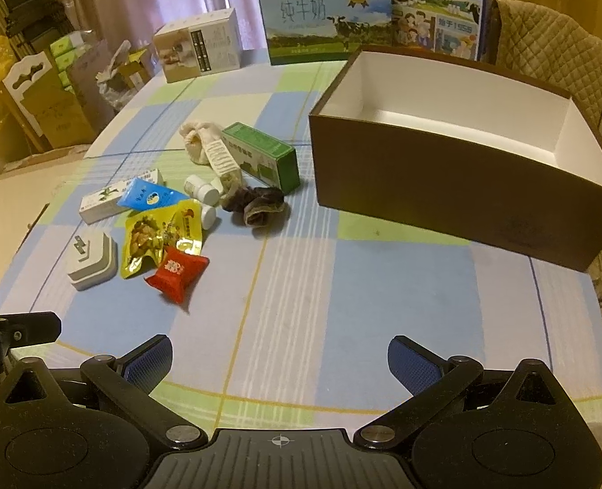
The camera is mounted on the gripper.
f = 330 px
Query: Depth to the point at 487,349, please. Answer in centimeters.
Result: approx. 25.1 centimeters
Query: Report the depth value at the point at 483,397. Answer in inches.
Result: approx. 3.0 inches
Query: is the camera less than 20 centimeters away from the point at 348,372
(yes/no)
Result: no
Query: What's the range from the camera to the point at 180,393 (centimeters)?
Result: approx. 25.2 centimeters
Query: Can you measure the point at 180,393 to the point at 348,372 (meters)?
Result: approx. 0.144 meters
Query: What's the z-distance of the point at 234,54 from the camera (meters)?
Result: approx. 0.649 meters
